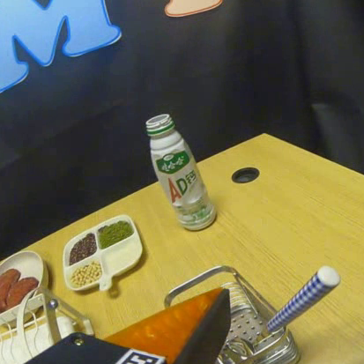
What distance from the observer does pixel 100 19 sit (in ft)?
1.96

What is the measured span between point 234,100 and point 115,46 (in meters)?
0.39

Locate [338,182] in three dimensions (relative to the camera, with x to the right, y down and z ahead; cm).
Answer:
(25.0, 0.2, 41.5)

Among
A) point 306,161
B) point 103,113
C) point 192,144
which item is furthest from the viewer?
point 192,144

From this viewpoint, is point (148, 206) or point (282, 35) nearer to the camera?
point (148, 206)

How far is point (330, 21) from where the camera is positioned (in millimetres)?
601

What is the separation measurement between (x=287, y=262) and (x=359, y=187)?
0.620 ft

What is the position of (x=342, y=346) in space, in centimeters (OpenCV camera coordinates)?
(12.5, 17.5, 19.2)

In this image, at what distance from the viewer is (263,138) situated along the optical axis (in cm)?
67.7

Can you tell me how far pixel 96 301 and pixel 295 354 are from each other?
0.29 meters

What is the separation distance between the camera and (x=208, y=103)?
0.77m

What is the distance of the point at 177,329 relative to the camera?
0.11 m

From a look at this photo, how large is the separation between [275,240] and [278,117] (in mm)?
605

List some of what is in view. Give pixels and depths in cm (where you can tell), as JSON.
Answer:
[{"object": "wire basket", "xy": [252, 346]}, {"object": "rack", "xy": [14, 341]}, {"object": "spoon", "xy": [303, 298]}, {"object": "bottle", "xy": [181, 176], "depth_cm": 38.8}]

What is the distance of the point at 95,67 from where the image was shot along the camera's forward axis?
0.64 metres

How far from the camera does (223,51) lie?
72.9cm

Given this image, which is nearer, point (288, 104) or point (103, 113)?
point (103, 113)

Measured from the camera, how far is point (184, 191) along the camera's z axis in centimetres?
40.0
